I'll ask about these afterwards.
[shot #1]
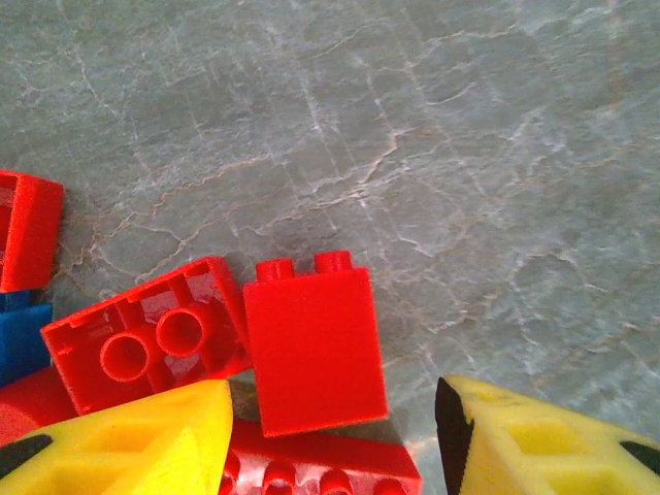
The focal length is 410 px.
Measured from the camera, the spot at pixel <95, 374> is 4.2 inches away.
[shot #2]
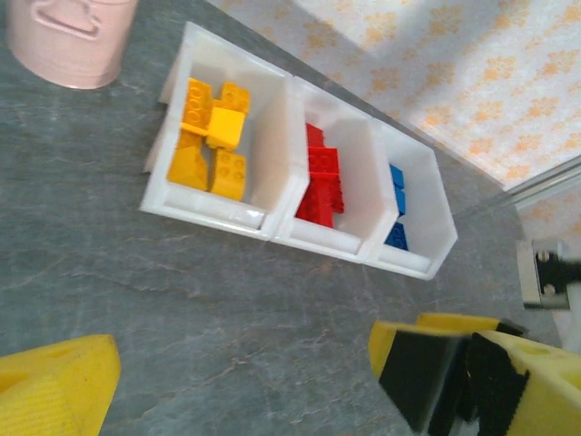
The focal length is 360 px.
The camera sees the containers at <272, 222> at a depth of 13.0 inches.
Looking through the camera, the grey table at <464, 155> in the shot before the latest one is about 5.3 inches away.
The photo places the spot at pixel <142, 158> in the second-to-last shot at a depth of 5.1 inches.
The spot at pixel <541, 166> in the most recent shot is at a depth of 31.4 inches.
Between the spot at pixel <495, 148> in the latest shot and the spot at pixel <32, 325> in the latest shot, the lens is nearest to the spot at pixel <32, 325> in the latest shot.
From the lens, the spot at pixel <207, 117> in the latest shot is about 13.8 inches away.
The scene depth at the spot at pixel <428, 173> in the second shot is 19.3 inches.
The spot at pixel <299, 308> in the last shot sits 14.2 inches from the camera.
